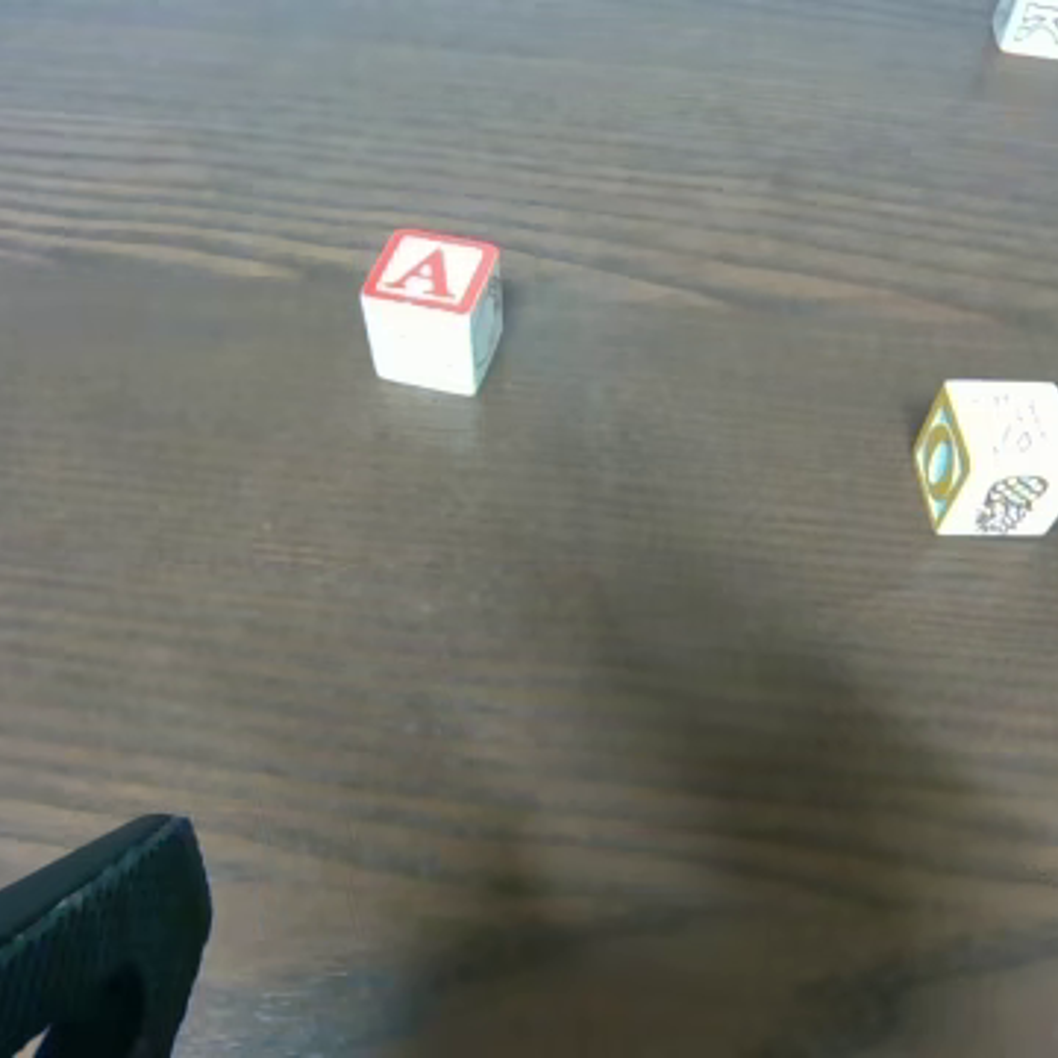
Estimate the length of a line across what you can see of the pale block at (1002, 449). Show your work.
Actual size ≈ 3.8 cm
Edge pixels: (999, 532), (1005, 383)
Apparent size = √((1005 − 999)² + (532 − 383)²) = 149 px
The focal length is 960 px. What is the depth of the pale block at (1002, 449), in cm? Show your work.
Depth = focal length × actual size / apparent size = 960 × 3.8 / 149 = 24.5 cm
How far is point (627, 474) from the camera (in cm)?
25.8
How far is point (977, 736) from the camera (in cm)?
22.1
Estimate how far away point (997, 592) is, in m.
0.244
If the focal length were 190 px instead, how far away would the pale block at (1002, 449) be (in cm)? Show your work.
Depth = focal length × actual size / apparent size = 190 × 3.8 / 149 = 4.8 cm
